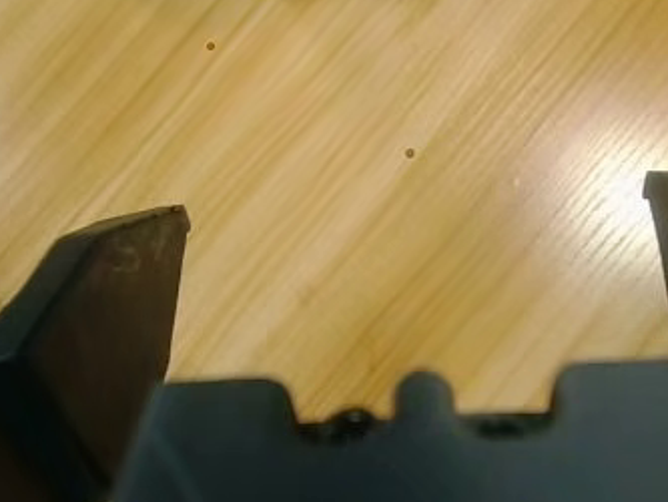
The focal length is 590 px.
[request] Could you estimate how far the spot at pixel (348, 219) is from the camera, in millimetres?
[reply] Around 246 millimetres.
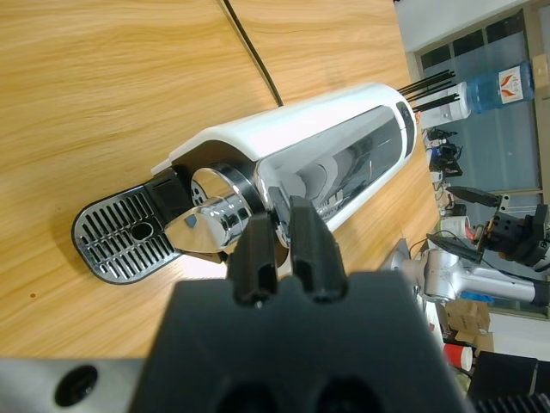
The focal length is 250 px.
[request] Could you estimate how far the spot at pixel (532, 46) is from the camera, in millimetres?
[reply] Around 1558 millimetres.
